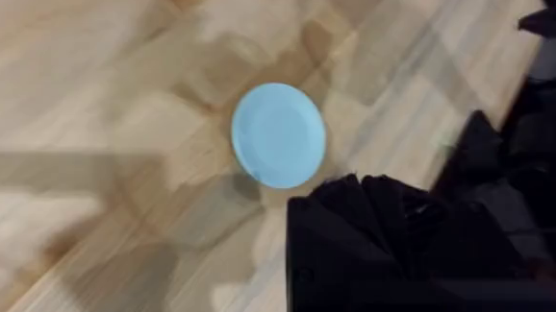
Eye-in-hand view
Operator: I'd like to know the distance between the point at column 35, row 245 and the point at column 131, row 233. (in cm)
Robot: ~6.7 cm
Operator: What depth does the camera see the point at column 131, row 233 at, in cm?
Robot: ~29.6 cm
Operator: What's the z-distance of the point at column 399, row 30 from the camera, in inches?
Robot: ~20.1 in
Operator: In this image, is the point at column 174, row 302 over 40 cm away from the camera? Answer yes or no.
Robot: no
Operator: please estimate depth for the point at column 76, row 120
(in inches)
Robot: ~11.4 in
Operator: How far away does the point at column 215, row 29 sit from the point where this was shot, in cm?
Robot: ~36.4 cm
